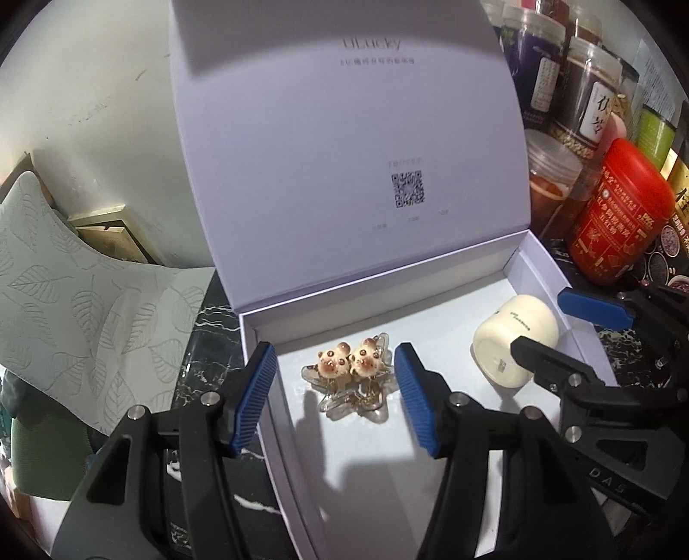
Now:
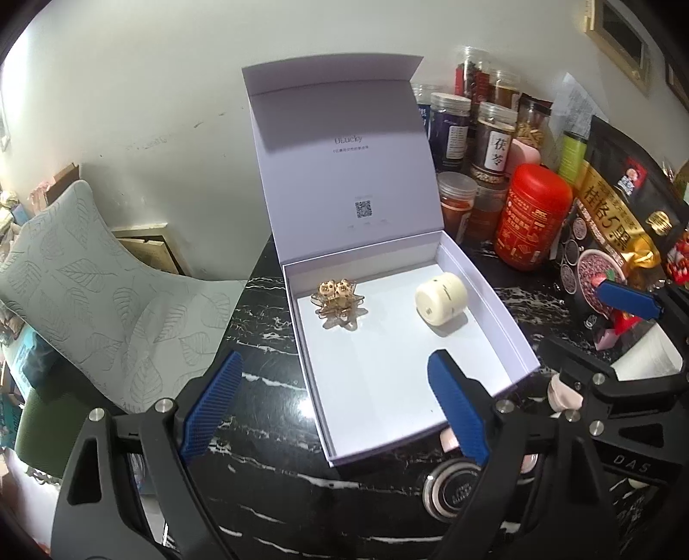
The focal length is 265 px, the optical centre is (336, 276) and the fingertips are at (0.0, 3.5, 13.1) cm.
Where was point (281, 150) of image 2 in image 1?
[223, 68]
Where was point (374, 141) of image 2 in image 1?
[427, 53]
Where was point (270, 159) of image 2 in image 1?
[197, 89]
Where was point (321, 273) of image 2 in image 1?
[322, 315]
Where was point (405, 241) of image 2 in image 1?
[471, 252]
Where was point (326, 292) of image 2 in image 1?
[333, 374]
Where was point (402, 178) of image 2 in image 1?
[479, 130]
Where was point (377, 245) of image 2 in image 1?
[424, 263]
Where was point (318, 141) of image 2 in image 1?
[308, 42]
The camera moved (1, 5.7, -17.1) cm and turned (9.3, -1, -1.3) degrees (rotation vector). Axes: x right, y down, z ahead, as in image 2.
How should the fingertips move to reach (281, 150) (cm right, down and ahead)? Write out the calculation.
Same point in image 1: (223, 68)
Lens distortion: too large to triangulate
Depth by eye ≈ 28.4 cm
Right of the camera ≈ -6.5 cm
Down from the camera ≈ -14.8 cm
From the fingertips = (right, down, depth) - fingertips = (-6.5, -14.8, 28.4) - (0.0, 3.5, 13.1) = (-6.5, -18.3, 15.3) cm
Between the fingers? no
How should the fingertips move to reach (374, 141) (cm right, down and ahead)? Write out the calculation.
Same point in image 1: (427, 53)
Lens distortion: too large to triangulate
Depth by eye ≈ 29.9 cm
Right of the camera ≈ 4.8 cm
Down from the camera ≈ -16.8 cm
From the fingertips = (right, down, depth) - fingertips = (4.8, -16.8, 29.9) - (0.0, 3.5, 13.1) = (4.8, -20.3, 16.8) cm
Between the fingers? no
